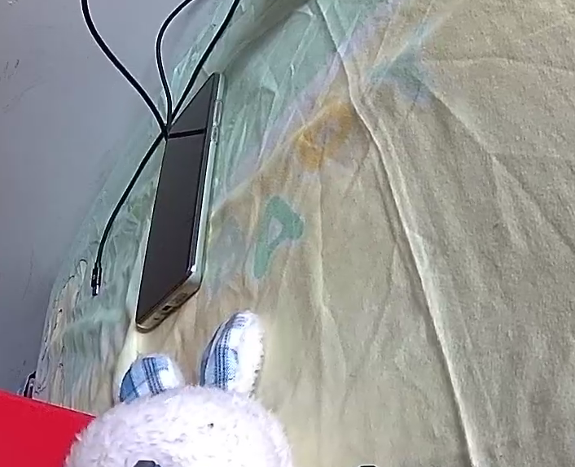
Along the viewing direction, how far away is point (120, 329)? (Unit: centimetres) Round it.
41 cm
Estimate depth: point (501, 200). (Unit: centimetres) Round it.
16 cm
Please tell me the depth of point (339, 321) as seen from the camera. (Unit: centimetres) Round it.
20 cm
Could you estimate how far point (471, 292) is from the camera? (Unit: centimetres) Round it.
16 cm
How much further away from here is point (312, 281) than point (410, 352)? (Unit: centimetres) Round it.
6 cm
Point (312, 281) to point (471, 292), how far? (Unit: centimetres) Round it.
8 cm
